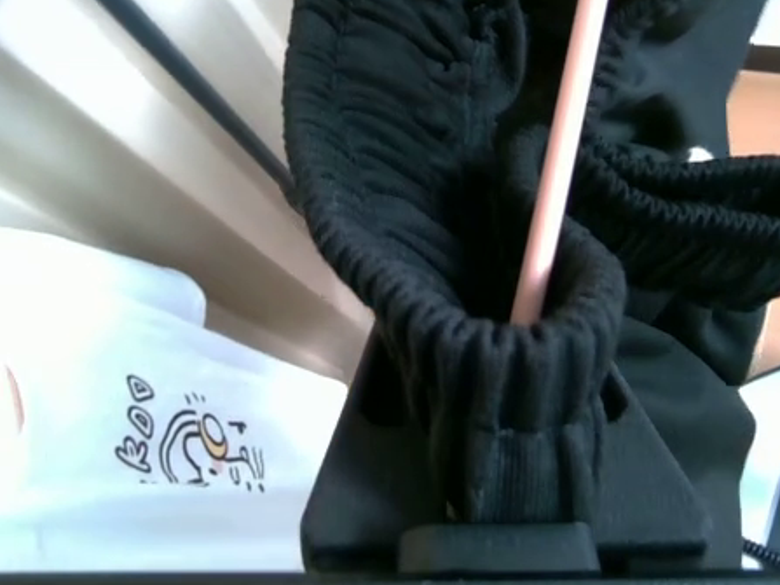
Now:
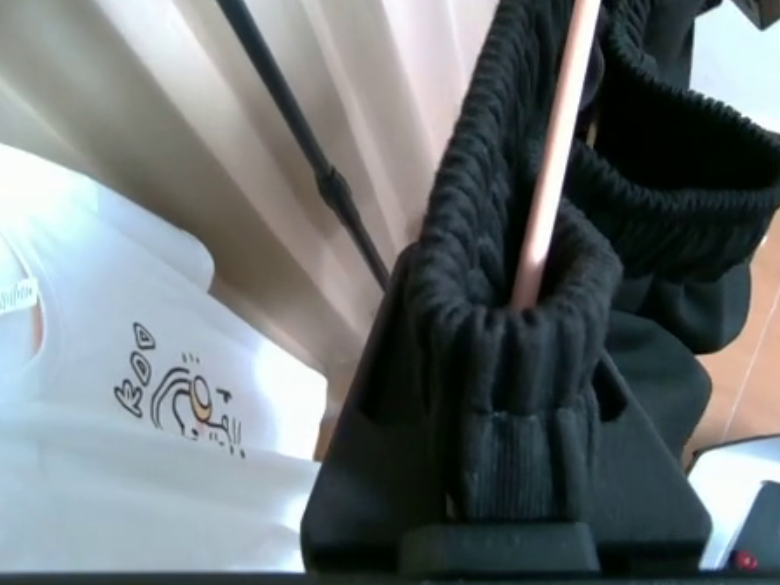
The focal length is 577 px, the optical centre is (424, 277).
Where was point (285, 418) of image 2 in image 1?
[305, 433]
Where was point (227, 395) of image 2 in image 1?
[242, 426]
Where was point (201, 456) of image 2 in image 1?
[217, 499]
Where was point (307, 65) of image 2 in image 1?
[258, 74]
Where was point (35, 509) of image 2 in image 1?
out of view
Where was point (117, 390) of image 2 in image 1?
[119, 449]
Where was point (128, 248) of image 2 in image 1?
[107, 300]
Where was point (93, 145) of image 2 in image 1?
[53, 200]
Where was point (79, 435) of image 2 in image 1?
[79, 509]
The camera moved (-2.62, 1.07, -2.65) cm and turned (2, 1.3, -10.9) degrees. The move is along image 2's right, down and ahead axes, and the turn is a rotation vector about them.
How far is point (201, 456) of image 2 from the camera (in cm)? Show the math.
Match in image 1: (217, 499)
Lens distortion: small
With the camera's turn undone = (217, 499) rotated by (-2, -1.3, 10.9) degrees = (158, 479)
Disparity in x = 158 − 201 = -43 px
Pixels from centre = 158 − 424 = -266 px
Depth = (focal length × move right − pixels from centre × move ahead) / disparity = (577 × (-2.62) − (-266) × (-2.65)) / (-43) = (-1511.74 − 704.9) / (-43) = -2216.64 / (-43) = 51.5 cm
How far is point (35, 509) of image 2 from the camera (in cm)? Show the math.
Match in image 1: out of view, so can't triangulate
Estimated depth ≈ 34.3 cm
